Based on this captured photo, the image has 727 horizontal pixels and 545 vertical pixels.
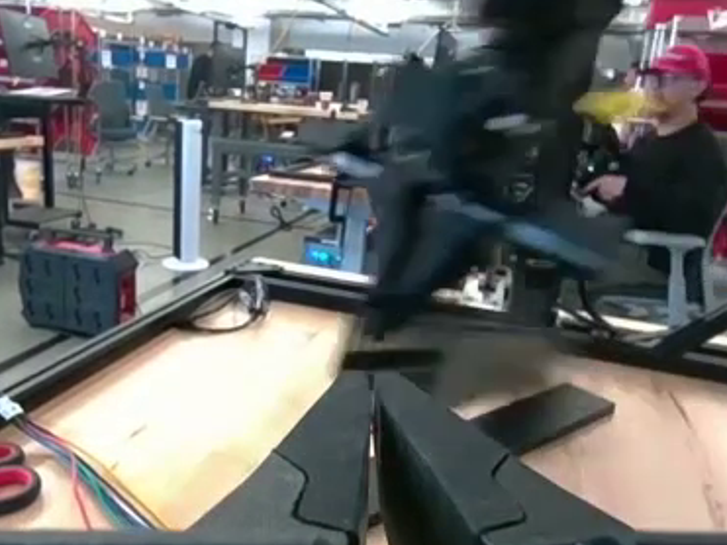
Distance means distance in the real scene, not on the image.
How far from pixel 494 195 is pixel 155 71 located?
4.925m

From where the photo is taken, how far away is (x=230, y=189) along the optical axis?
4.872 m

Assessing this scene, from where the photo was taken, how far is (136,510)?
0.379 meters

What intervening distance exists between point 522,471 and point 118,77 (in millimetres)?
5235

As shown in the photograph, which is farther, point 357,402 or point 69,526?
point 69,526

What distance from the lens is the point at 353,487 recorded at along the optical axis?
66mm

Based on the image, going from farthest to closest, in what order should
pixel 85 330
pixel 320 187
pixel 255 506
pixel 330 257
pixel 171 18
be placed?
pixel 171 18, pixel 85 330, pixel 330 257, pixel 320 187, pixel 255 506

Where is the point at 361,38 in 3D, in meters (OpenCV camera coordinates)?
(-0.025, -1.636, 4.511)

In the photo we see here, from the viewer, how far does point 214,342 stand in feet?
2.122

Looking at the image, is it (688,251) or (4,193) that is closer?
(688,251)

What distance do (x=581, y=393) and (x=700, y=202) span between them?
1.678 metres

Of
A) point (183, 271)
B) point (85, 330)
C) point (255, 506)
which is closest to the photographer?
point (255, 506)

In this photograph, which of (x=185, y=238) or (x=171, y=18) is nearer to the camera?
(x=185, y=238)

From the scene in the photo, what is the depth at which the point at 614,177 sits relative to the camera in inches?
84.27

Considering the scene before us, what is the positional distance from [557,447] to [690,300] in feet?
5.469

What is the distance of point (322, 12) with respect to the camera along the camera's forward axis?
4500mm

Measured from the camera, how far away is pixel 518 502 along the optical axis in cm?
6.4

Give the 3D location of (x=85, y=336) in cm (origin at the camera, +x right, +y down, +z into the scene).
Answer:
(-129.9, 29.7, 285.2)

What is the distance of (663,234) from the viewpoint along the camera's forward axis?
1.998 metres

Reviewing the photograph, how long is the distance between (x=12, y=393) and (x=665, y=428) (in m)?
0.541

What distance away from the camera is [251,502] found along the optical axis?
61 millimetres

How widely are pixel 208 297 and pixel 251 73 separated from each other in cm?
425.5

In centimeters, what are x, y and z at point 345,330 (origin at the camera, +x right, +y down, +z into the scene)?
(-2.2, 6.6, 72.4)
